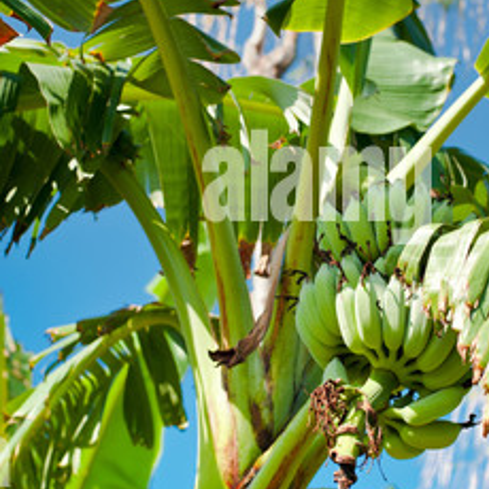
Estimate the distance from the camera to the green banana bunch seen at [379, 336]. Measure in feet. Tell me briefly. About 8.8 feet.
